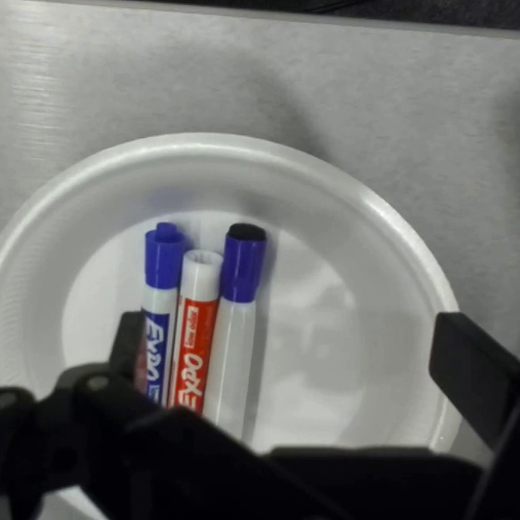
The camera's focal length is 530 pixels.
Would you mind estimating how wide the dark blue cap is? I need it in mm. Reply in plain English.
The real width of the dark blue cap is roughly 16 millimetres.

wondering how long the dark blue cap is
I need it in mm. Reply in plain English.
The physical length of the dark blue cap comes to roughly 34 millimetres.

How far is it from the dark blue cap seen at (243,269) over to the white plate seen at (24,217)? I need it in mm. Reply in plain English.
The segment joining the dark blue cap and the white plate has a length of 97 millimetres.

